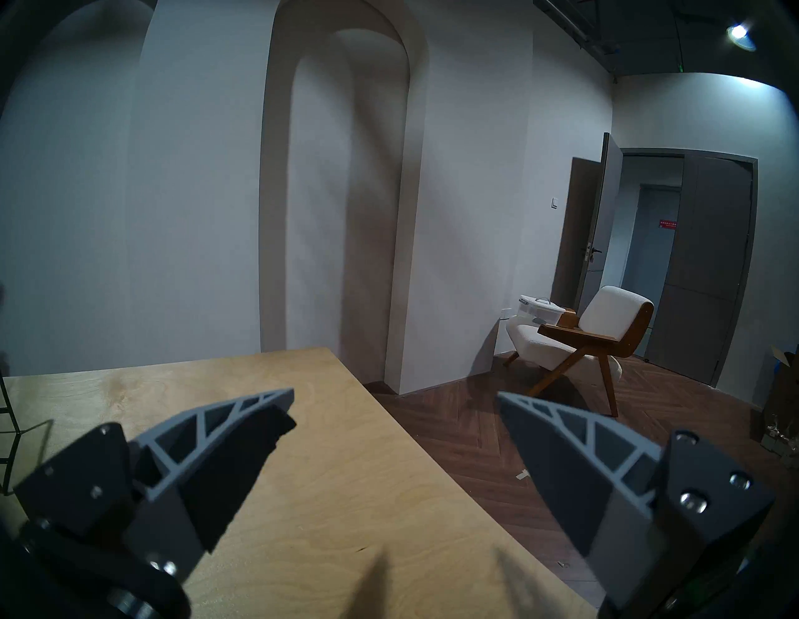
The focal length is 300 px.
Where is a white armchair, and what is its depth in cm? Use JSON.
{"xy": [581, 347], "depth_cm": 166.2}
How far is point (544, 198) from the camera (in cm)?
247.4
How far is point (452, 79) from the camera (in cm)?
149.5
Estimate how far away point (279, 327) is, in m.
1.557
